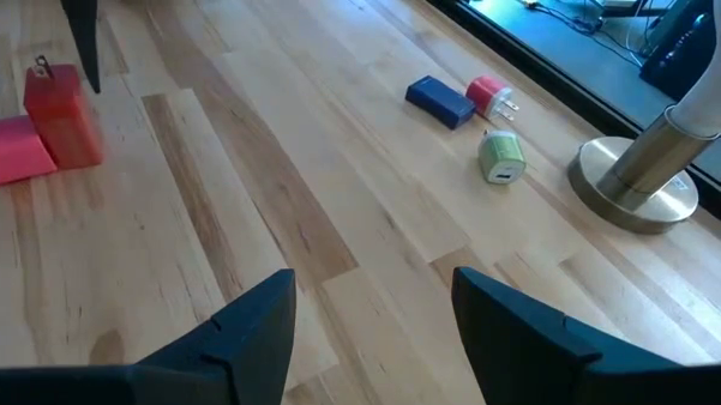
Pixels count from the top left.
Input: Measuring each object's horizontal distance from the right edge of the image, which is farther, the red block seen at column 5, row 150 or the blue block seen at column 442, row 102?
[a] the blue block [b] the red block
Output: b
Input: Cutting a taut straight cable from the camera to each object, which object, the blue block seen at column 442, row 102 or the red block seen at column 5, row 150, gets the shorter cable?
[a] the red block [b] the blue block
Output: a
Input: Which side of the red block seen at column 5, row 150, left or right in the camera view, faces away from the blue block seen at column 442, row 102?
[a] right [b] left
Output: b
